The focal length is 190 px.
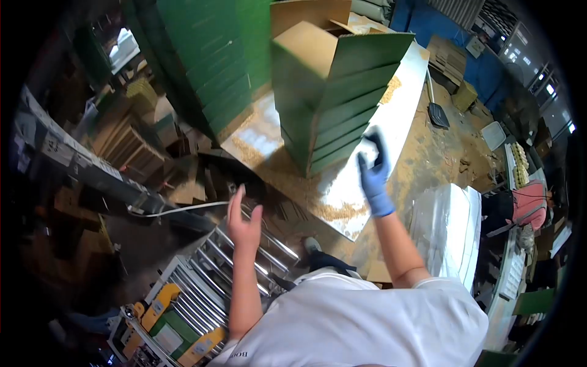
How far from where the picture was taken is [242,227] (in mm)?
382

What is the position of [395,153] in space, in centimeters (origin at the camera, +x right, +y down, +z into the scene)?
(53.0, -13.0, 87.9)

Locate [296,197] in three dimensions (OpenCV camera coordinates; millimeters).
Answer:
(9, 79, 769)

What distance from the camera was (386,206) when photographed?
38.5 cm

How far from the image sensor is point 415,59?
1.43 metres

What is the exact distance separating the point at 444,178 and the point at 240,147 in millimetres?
2238

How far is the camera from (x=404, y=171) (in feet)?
5.63

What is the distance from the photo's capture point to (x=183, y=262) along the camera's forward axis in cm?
71.6

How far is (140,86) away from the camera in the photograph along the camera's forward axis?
152.7 cm

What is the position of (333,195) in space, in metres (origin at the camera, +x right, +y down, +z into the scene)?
(0.165, 0.074, 0.784)

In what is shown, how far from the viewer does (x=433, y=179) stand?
1.73 meters

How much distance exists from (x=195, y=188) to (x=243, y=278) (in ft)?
2.51

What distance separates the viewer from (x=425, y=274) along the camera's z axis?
0.29m

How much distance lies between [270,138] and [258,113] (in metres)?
0.18

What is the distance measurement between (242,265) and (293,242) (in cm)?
107.2

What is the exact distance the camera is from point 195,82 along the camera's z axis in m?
0.49
